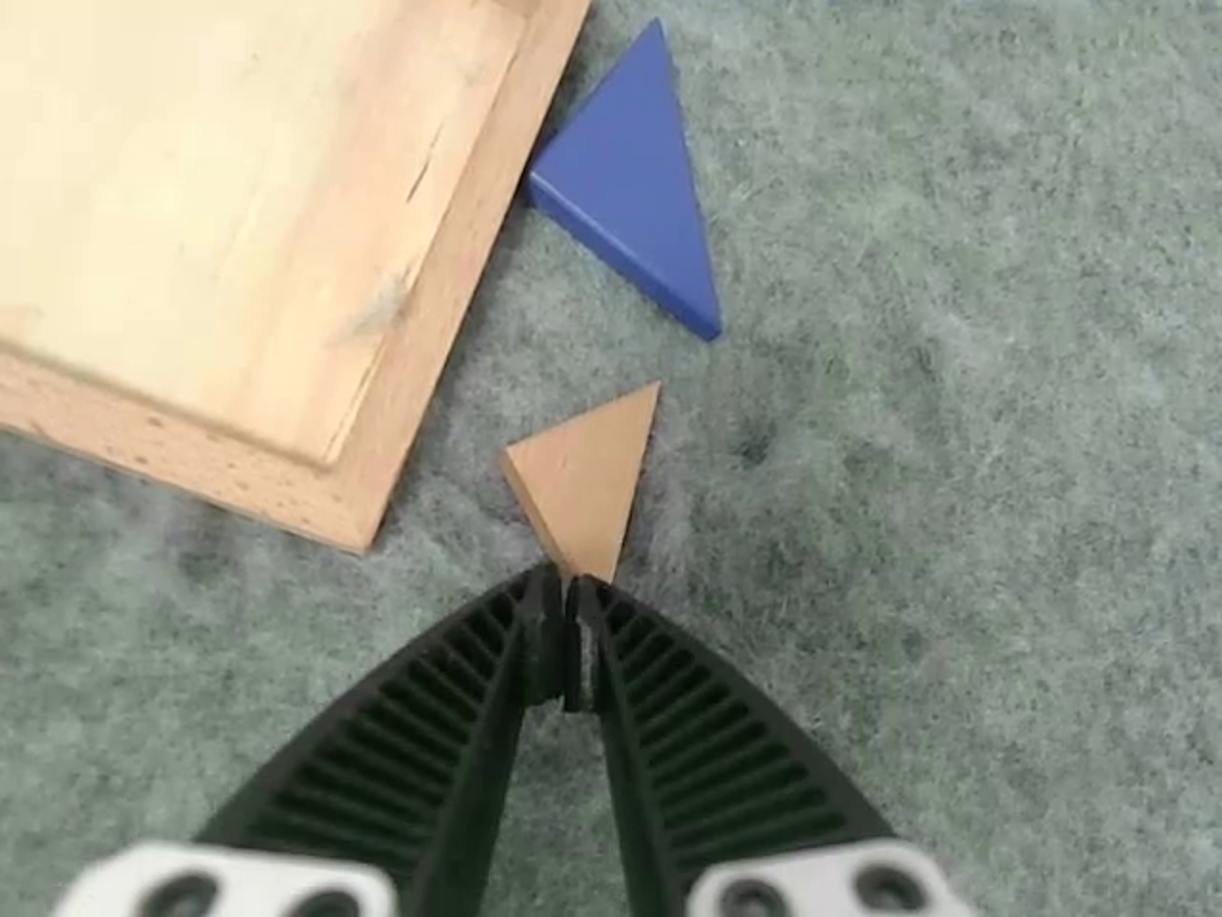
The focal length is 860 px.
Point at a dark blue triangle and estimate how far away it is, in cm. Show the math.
Position in the image: (631, 182)
Edge pixels: (538, 208), (694, 178)
Apparent size = √((694 - 538)² + (208 - 178)²) = 159 px
Physical size ≈ 3.3 cm
Distance from the camera = focal length · physical size / apparent size = 860 · 3.3 / 159 = 17.8 cm
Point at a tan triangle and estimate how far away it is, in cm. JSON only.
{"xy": [583, 480], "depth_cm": 15.5}
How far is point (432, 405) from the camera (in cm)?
15.6
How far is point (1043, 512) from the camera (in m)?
0.197
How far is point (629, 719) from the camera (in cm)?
10.0
